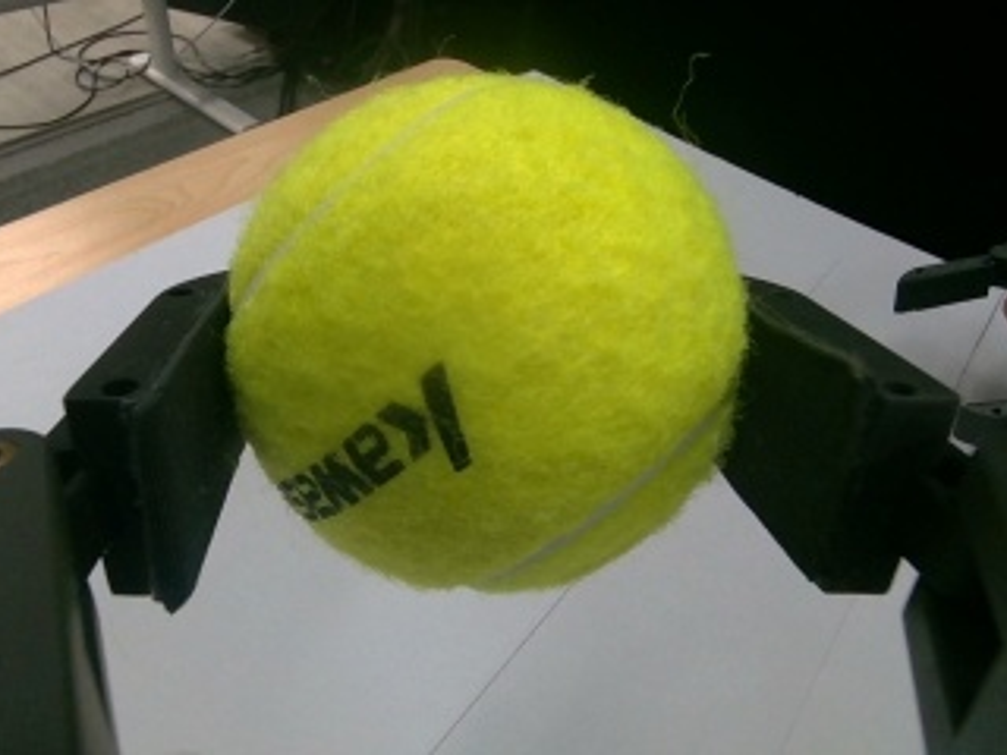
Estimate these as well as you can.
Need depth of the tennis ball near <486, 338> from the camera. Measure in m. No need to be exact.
It's about 0.07 metres away.

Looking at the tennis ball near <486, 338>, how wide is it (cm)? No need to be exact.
Something like 7 centimetres.

